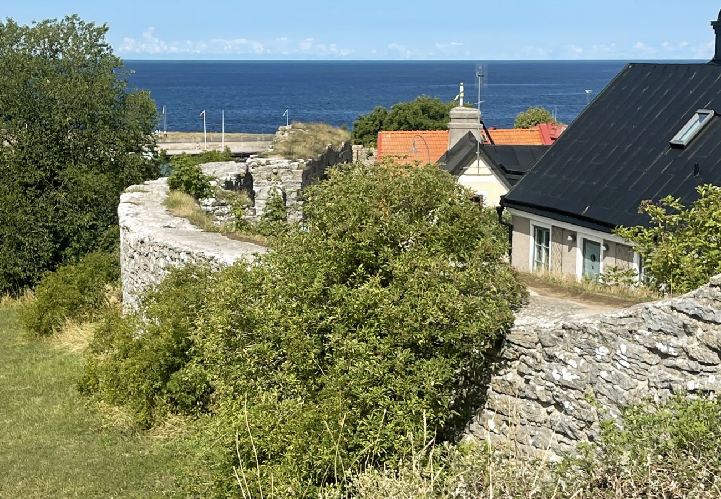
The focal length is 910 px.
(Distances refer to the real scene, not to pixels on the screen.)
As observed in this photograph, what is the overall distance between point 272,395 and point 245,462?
0.61 meters

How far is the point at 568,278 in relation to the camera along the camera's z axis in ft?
32.2

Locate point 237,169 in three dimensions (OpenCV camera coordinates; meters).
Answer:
(-2.59, -1.67, 19.08)

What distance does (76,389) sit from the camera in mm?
11820

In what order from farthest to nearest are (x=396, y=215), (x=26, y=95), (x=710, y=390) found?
(x=26, y=95) → (x=396, y=215) → (x=710, y=390)

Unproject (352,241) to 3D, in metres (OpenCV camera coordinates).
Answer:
(-0.07, -0.07, 7.84)

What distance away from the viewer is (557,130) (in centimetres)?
3466

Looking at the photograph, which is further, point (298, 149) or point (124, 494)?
point (298, 149)

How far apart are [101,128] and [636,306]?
1514 centimetres

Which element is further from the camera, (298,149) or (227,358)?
(298,149)

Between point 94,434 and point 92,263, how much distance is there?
266 inches

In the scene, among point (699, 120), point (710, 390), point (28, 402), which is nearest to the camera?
point (710, 390)

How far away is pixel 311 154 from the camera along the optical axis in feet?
89.5

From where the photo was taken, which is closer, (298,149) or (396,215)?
(396,215)

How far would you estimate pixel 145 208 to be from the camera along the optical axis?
50.2 feet

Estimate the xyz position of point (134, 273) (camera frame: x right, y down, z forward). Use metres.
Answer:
(-3.50, 0.37, 14.09)

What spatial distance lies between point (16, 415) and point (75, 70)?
10.8 metres

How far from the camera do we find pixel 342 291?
25.1ft

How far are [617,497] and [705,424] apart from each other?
38.9 inches

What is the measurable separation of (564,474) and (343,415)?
6.19 feet

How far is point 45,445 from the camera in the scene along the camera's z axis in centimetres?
1032

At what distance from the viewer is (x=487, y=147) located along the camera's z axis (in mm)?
22172

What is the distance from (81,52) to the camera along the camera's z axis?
2034cm
